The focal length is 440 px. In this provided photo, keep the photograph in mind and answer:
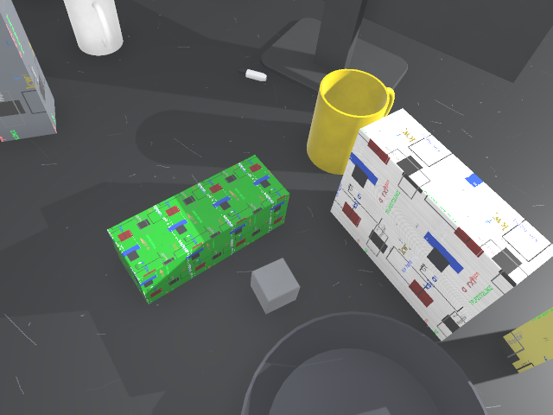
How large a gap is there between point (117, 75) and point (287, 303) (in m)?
0.46

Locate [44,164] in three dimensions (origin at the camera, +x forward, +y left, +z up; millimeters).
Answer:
(588, 311, 57)

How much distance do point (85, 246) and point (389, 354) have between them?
374 millimetres

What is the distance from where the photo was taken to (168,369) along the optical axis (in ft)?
1.50

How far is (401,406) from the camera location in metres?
0.46

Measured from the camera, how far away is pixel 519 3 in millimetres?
540

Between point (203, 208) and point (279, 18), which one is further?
point (279, 18)

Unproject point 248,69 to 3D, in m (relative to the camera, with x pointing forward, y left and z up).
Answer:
(0.716, 0.046, 0.225)

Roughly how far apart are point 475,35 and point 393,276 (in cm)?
34.7

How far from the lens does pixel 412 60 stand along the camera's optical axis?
789 mm

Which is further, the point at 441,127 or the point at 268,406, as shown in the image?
the point at 441,127

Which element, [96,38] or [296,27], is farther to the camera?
[296,27]

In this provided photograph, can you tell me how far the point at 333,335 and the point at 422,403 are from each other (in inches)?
4.51

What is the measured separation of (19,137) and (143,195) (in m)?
0.20

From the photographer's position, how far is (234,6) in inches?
32.68

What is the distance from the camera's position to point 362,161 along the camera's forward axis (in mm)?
479

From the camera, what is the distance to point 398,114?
47.5 centimetres

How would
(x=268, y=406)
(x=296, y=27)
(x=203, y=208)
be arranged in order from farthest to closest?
(x=296, y=27) > (x=203, y=208) > (x=268, y=406)

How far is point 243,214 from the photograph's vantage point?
49.3 cm

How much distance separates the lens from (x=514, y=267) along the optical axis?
381 millimetres

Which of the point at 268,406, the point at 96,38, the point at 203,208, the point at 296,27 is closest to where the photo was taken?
the point at 268,406

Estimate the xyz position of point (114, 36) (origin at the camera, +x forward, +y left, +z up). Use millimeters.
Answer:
(710, 262, 276)
